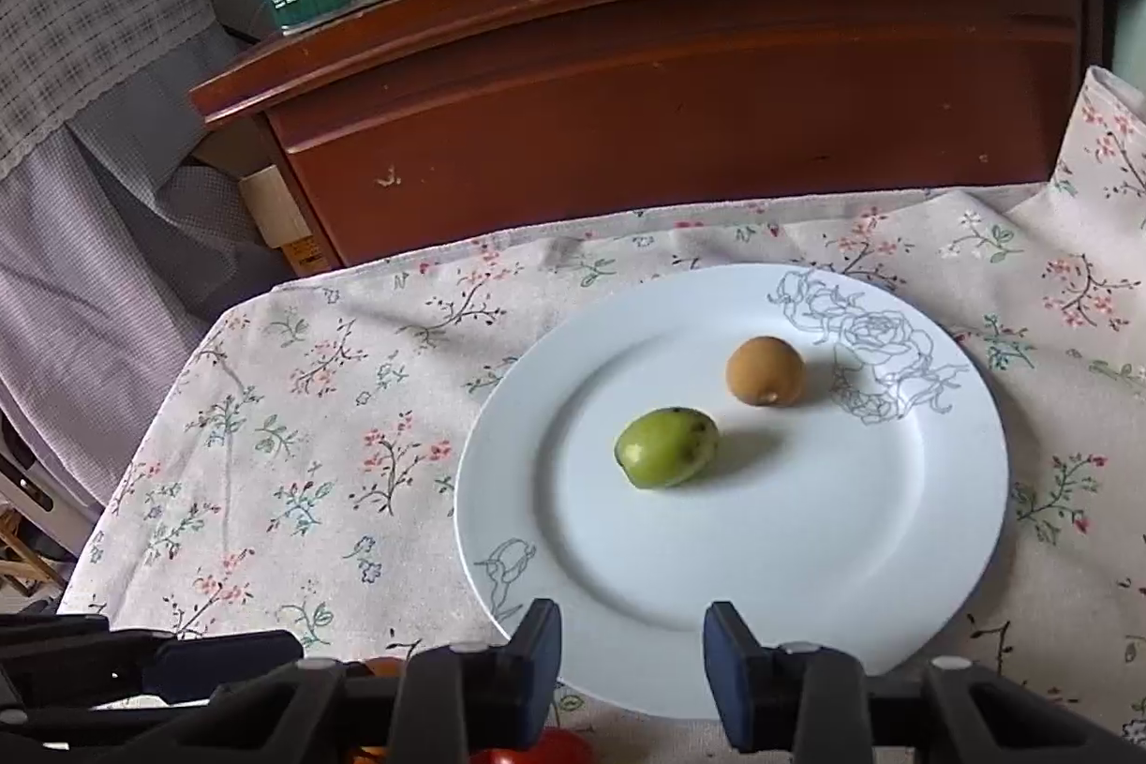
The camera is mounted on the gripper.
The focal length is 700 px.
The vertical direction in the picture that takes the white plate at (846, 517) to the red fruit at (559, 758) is down.
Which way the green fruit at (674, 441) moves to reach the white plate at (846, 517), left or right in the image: right.
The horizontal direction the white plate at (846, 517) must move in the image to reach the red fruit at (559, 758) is left.
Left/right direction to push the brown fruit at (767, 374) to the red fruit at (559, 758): left.
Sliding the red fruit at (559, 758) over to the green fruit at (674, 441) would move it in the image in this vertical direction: up.
